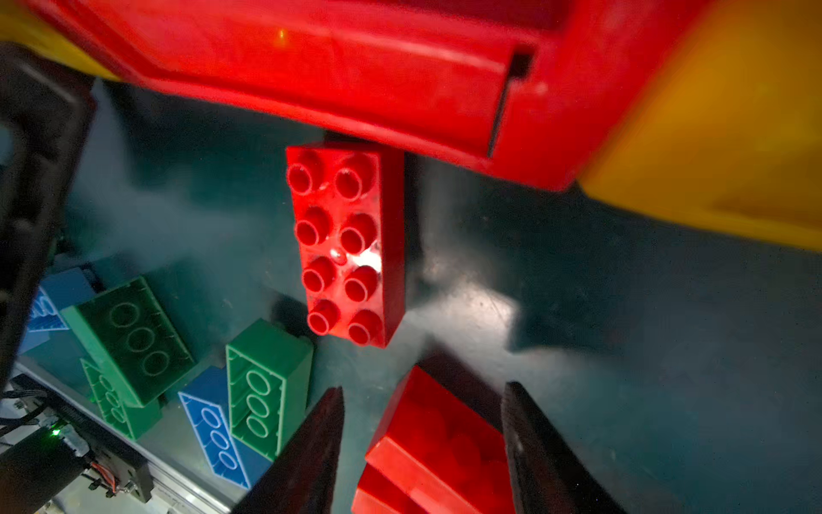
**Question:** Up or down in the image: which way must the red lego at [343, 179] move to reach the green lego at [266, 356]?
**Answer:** Down

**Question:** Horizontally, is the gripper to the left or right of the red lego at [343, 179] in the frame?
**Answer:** Right

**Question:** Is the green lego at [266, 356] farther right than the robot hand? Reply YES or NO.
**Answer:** NO

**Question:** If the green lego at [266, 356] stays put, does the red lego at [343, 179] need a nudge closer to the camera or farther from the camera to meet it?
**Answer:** Farther

